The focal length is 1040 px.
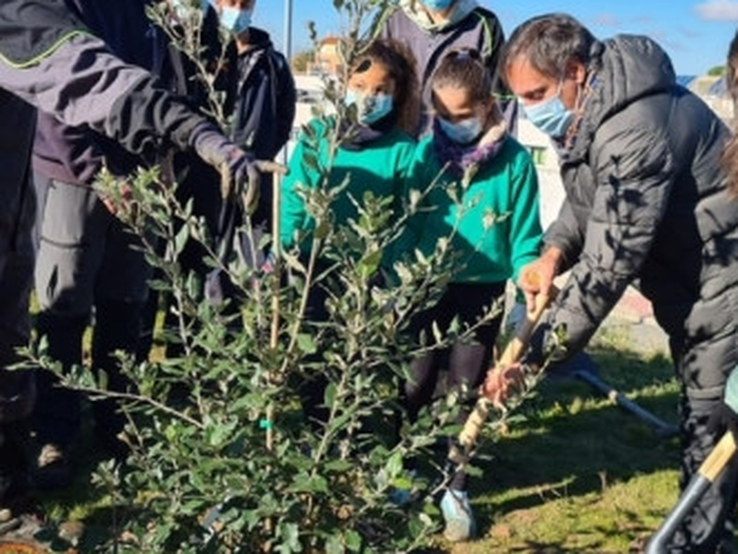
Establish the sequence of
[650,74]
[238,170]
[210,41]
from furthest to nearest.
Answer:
[210,41]
[650,74]
[238,170]

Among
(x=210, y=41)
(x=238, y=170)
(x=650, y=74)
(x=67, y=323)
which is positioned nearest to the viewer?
(x=238, y=170)

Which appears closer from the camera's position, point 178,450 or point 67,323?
point 178,450

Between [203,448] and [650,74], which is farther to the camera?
[650,74]

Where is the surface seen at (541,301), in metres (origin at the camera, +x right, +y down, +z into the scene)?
(0.53, 0.07, 3.15)

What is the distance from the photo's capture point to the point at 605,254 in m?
2.88

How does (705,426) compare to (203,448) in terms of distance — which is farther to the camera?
(705,426)

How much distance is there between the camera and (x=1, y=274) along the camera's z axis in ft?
9.60

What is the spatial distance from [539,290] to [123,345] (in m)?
1.75

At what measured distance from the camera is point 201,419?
2.40m

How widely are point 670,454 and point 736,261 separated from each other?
6.42 feet

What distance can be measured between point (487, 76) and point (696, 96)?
2.78 ft

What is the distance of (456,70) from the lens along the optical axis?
3.67m

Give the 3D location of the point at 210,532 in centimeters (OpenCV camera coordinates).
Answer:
(-34, 56, 229)

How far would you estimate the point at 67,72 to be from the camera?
2.21m

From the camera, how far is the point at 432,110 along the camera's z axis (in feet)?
12.5

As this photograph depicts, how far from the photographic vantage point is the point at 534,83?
3039 millimetres

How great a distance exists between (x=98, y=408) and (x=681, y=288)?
232 centimetres

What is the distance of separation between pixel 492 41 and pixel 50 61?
3.02 metres

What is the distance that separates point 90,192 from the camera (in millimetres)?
3667

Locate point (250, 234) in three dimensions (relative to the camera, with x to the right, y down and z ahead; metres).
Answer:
(-0.26, -0.09, 2.25)

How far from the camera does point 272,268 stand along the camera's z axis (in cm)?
227

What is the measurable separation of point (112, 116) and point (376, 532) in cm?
108
